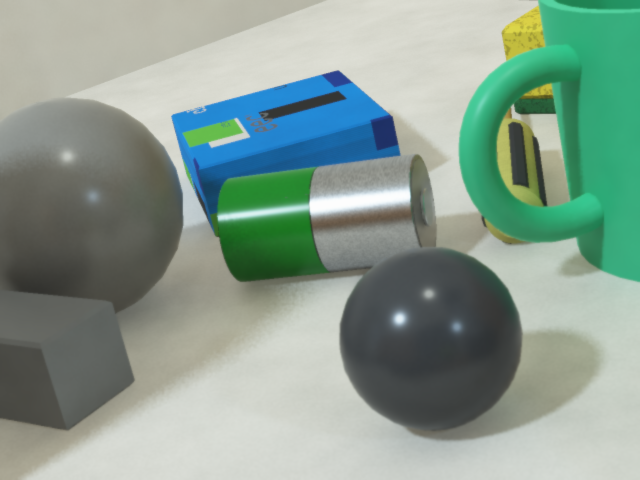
Q: For this photo, is the box at (281, 133) or the ball at (85, 202) closer to the camera? Format: JSON
A: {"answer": "ball"}
Q: For this photo, is the surface at (323, 152) or the battery at (325, 217) closer to the camera? Format: JSON
A: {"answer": "battery at (325, 217)"}
Q: For this photo, is the surface at (544, 105) or the surface at (352, 273) closer to the camera? Format: JSON
A: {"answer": "surface at (352, 273)"}
Q: For this photo, is the surface at (438, 334) or the mug at (588, 132) closer to the camera? Format: JSON
A: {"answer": "surface at (438, 334)"}
Q: Between the battery at (325, 217) and the mug at (588, 132), what's the distance, in inches? No need to be exact. Format: JSON
A: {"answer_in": 3}
